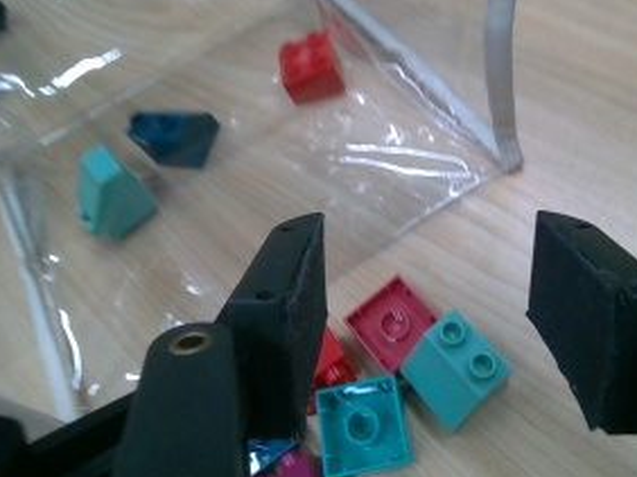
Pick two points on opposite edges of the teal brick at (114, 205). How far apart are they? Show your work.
Actual size ≈ 3.9 cm
Edge pixels: (79, 170), (135, 226)
Apparent size = √((135 - 79)² + (226 - 170)²) = 79 px
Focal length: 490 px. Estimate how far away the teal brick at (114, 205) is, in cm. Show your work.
Distance = focal length · actual size / apparent size = 490 · 3.9 / 79 = 24.2 cm
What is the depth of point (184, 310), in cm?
24.0
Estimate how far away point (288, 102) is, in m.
0.294
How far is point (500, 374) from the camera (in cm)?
17.8
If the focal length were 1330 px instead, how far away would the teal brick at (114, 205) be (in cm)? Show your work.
Distance = focal length · actual size / apparent size = 1330 · 3.9 / 79 = 65.7 cm
